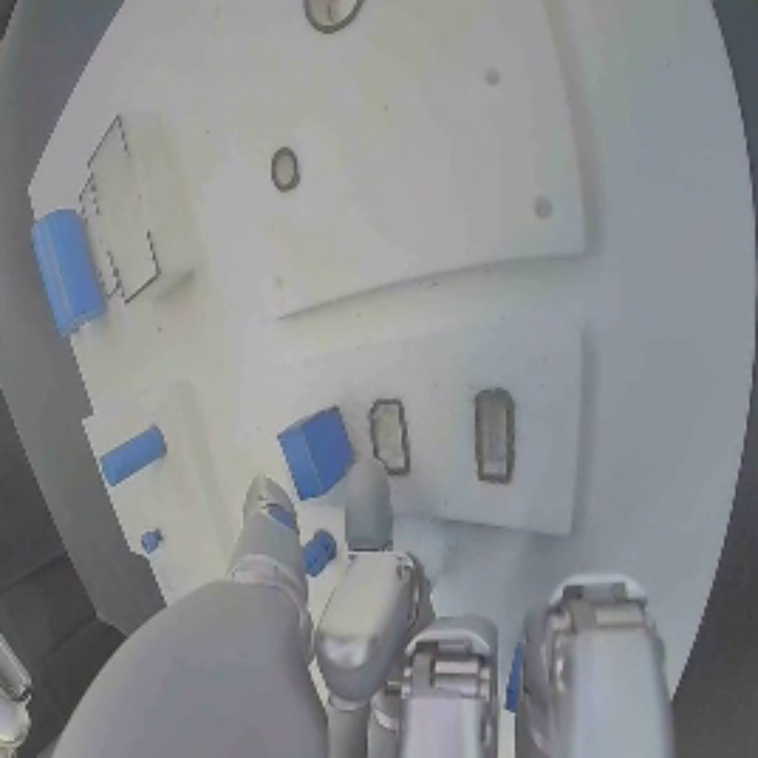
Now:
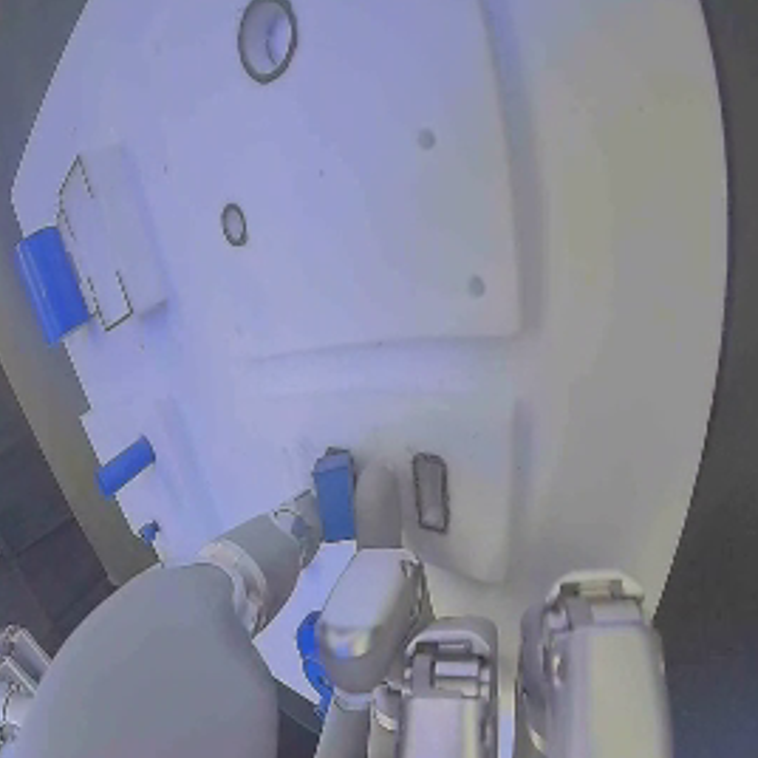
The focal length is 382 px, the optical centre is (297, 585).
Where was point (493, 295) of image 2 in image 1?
[560, 215]
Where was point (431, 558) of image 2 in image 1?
[490, 517]
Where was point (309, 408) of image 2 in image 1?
[355, 360]
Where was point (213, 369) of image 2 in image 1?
[242, 337]
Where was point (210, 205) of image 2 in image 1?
[260, 154]
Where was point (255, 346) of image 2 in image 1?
[298, 296]
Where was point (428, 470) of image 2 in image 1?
[491, 410]
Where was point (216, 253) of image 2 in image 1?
[261, 202]
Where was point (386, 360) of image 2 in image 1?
[443, 299]
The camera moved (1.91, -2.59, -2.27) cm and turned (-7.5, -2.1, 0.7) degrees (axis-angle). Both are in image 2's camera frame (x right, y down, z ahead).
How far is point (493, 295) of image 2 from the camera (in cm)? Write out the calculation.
Match in image 1: (560, 215)
Lens distortion: too large to triangulate
Estimated depth ≈ 7.5 cm
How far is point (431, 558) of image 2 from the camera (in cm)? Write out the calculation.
Match in image 1: (490, 517)
Lens distortion: too large to triangulate
Estimated depth ≈ 13.4 cm
